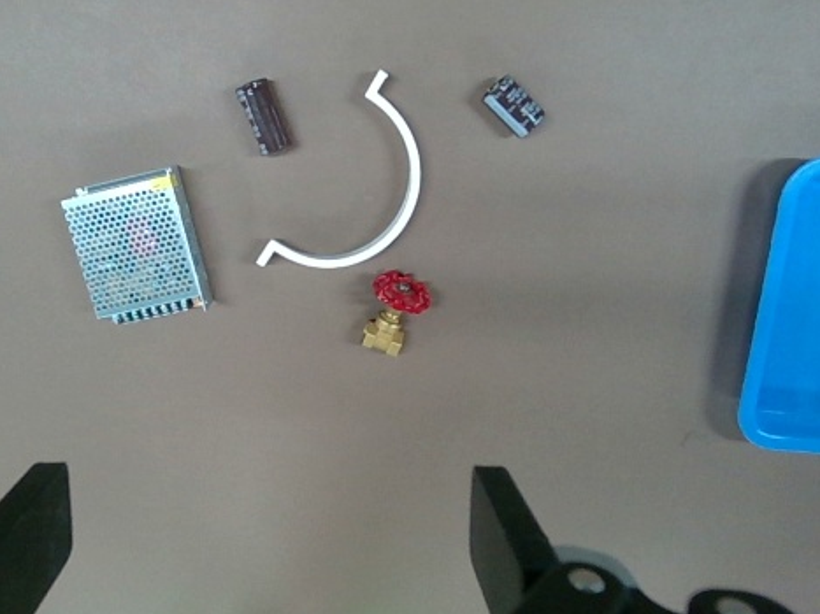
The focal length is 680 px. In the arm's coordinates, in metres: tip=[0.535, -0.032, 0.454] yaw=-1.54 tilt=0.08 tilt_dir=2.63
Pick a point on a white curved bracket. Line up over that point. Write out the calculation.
White curved bracket: pixel (367, 251)
Going straight down, the gripper lands at: (323, 233)
Error right in the picture ≈ 0.040 m
Error up in the picture ≈ -0.014 m
Picture right, in the arm's axes = (cos(yaw), sin(yaw)) = (cos(-1.54), sin(-1.54)) = (0.031, -1.000)
Picture up, in the arm's axes = (-sin(yaw), cos(yaw)) = (1.000, 0.031)
Move = error right × picture right + error up × picture up = 0.040 × (0.031, -1.000) + (-0.014) × (1.000, 0.031) = (-0.013, -0.040) m
Target = tip + move = (0.535, -0.032) + (-0.013, -0.040) = (0.522, -0.072) m
Length of the move = √((-0.013)² + (-0.040)²) = 0.042 m
Already lined up (within 0.02 m)? 0.042 ≥ 0.02, so no
